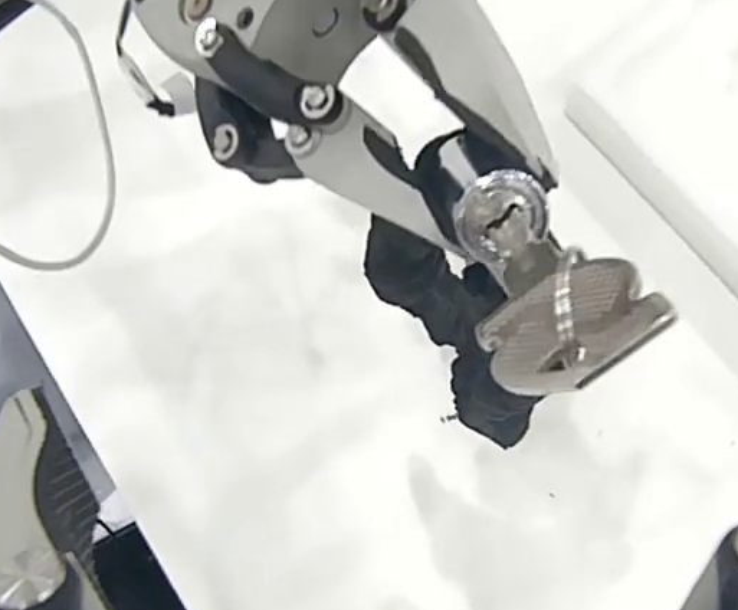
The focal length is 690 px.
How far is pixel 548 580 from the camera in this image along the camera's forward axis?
1.303ft

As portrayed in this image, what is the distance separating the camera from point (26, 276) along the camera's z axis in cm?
52.8

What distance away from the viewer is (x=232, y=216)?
50.6cm

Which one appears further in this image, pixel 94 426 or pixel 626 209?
pixel 94 426

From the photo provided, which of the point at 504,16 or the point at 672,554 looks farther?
the point at 504,16

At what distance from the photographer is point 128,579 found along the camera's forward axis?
77.5 centimetres

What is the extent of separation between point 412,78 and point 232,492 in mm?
315

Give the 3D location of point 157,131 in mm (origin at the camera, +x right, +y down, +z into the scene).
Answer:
(-161, -130, 537)

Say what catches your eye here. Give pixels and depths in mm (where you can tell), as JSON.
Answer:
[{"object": "table", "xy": [275, 481], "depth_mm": 450}, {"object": "lock", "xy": [495, 212], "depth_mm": 151}, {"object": "key", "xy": [577, 322]}]

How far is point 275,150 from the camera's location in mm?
188

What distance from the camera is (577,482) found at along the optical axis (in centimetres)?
40.9

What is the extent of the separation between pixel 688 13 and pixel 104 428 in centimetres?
47.9

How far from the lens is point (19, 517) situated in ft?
0.314

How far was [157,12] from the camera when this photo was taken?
0.190 m

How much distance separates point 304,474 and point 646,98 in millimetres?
323

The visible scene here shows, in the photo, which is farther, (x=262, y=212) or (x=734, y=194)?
(x=262, y=212)

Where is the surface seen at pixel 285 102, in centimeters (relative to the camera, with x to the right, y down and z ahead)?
(-2.1, -4.9, 17.3)

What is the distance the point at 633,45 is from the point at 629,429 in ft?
0.802
